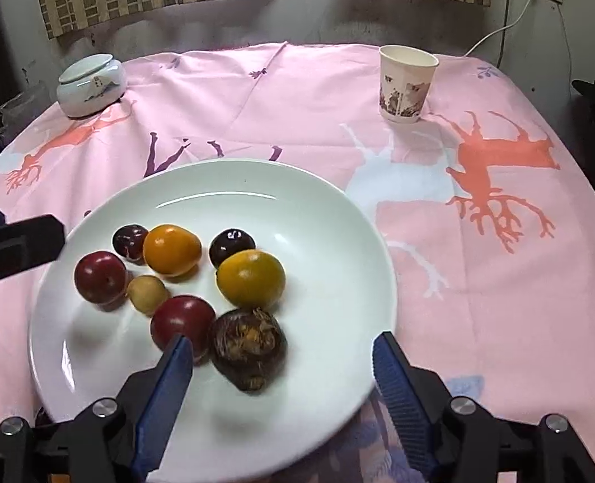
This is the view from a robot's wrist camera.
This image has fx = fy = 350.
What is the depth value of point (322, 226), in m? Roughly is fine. Approx. 0.26 meters.
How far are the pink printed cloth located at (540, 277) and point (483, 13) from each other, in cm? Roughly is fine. Approx. 101 centimeters.
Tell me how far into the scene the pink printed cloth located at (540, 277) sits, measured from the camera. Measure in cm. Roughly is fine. Approx. 22 centimeters.
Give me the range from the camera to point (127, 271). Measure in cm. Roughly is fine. Approx. 25 centimeters.
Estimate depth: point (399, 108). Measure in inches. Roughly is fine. Approx. 15 inches.
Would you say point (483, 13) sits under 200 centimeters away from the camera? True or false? True.
